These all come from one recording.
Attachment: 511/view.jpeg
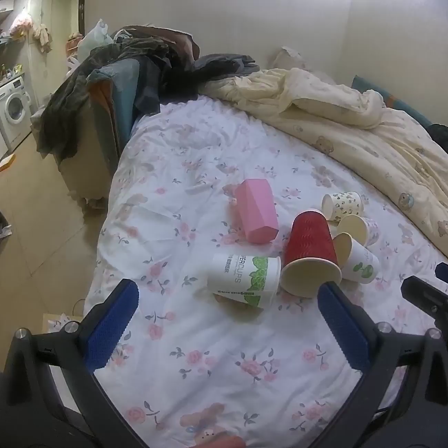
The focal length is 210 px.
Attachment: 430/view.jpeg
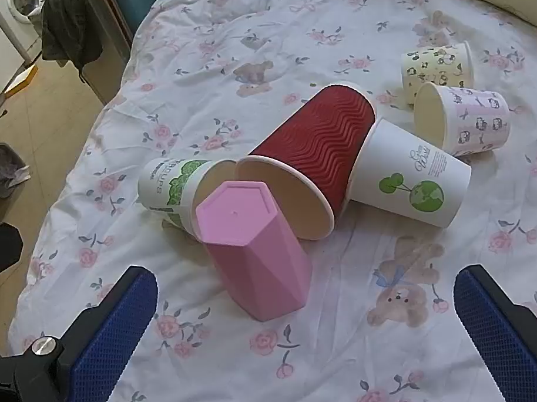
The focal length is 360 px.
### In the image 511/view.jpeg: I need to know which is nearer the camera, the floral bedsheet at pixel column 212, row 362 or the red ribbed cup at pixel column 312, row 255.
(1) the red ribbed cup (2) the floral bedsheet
2

